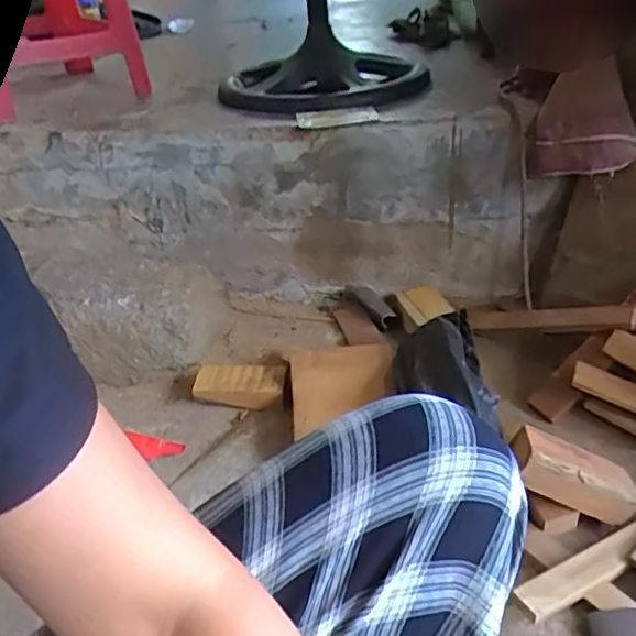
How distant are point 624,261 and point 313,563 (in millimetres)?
929

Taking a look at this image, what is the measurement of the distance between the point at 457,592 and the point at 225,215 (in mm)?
911

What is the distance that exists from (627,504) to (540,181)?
1.851 feet

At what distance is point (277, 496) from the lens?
343 millimetres

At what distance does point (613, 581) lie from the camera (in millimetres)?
676

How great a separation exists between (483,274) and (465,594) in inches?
35.62

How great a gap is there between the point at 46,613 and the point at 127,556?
50mm

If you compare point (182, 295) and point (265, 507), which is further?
point (182, 295)

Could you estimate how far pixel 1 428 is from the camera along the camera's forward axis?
199 mm

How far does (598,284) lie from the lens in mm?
1101

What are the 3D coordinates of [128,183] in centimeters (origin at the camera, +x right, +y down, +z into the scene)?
(-34.6, -24.6, 112.9)

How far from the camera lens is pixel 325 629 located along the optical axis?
31.3cm

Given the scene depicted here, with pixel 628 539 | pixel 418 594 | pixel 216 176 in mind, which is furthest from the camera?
pixel 216 176

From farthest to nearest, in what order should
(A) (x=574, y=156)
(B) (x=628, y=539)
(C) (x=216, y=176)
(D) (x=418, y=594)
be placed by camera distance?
(C) (x=216, y=176) → (A) (x=574, y=156) → (B) (x=628, y=539) → (D) (x=418, y=594)

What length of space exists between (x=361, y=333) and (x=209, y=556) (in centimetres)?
87.2

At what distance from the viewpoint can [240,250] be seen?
116.5cm

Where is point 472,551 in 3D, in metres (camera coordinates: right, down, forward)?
(0.082, 0.125, 0.330)

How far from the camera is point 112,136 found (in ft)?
3.569

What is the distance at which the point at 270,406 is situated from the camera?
96.5 centimetres

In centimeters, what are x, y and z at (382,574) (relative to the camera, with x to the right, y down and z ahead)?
(3.3, 13.1, 31.7)

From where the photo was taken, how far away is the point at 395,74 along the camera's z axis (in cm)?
128.9

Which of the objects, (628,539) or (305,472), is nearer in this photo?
(305,472)
